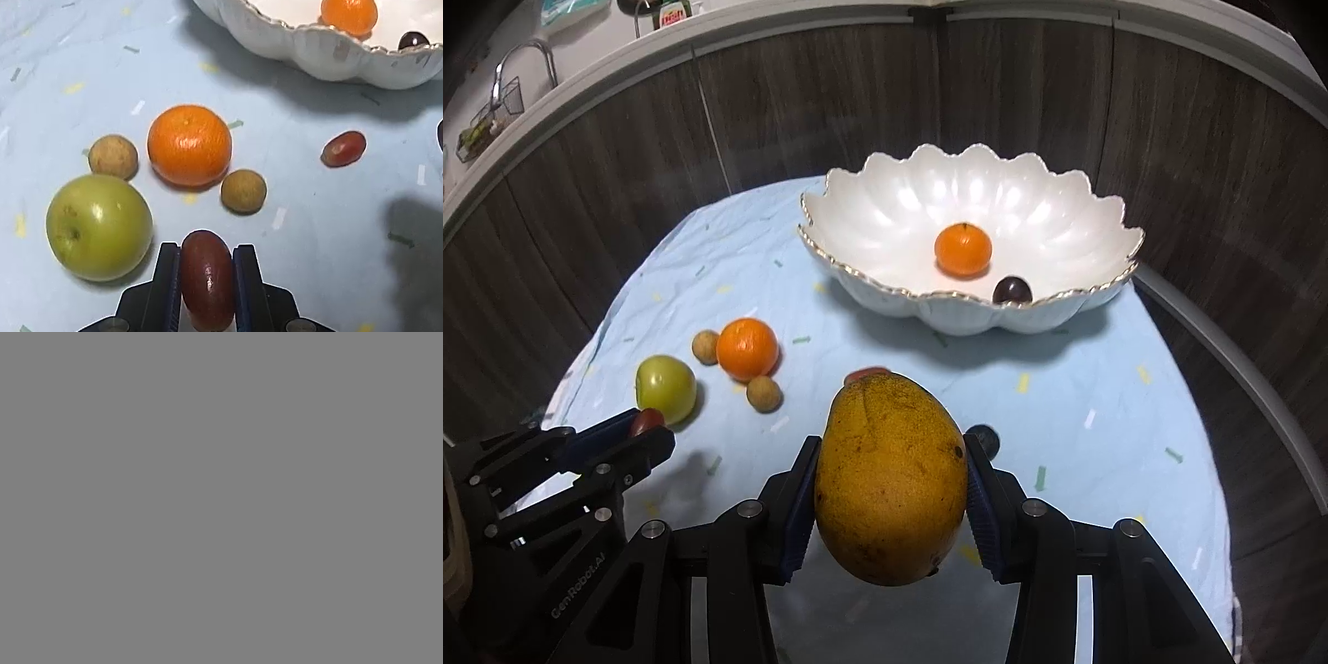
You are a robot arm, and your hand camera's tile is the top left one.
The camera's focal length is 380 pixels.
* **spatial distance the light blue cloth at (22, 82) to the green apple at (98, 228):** 0.18 m
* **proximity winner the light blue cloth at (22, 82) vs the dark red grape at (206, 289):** the dark red grape
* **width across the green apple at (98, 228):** 0.05 m
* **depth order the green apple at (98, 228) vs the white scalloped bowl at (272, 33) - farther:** the white scalloped bowl
